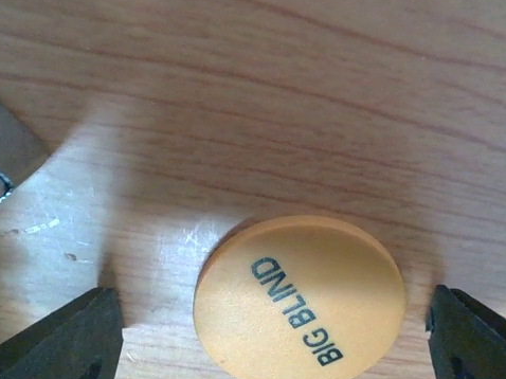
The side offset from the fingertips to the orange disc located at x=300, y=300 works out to 0.2 inches right.
